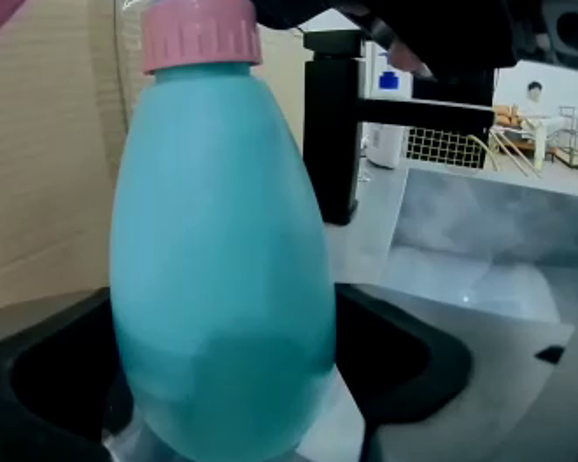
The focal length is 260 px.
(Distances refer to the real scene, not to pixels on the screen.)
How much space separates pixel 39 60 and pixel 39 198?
7.9 cm

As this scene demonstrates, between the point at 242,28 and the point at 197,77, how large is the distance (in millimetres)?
21

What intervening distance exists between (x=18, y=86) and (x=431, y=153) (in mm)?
1425

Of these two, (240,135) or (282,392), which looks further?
(282,392)

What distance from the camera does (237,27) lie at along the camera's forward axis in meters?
0.057

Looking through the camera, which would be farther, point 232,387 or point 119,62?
point 119,62

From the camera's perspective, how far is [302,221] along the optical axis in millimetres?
78

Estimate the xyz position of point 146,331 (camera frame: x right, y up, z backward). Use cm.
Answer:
(-4.0, -3.2, -7.1)

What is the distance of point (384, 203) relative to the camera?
319 mm

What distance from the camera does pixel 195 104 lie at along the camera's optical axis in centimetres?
5.8

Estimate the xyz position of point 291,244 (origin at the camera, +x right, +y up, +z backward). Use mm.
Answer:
(1, -4, -75)

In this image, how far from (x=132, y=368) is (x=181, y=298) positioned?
0.135 feet

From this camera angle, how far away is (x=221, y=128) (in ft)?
0.199

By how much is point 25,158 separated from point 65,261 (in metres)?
0.072

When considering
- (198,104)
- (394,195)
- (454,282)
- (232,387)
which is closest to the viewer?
(198,104)

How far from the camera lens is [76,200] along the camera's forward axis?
12.8 cm

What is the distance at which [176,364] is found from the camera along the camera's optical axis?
2.91 inches

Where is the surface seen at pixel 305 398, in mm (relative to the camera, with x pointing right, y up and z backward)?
(8, -62, -97)

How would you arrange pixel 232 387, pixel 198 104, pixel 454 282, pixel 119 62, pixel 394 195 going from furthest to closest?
pixel 454 282
pixel 394 195
pixel 119 62
pixel 232 387
pixel 198 104

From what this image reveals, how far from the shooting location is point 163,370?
7.5 cm

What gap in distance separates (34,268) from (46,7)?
0.510 feet

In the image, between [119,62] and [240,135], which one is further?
[119,62]

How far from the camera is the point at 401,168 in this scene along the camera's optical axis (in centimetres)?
42.5
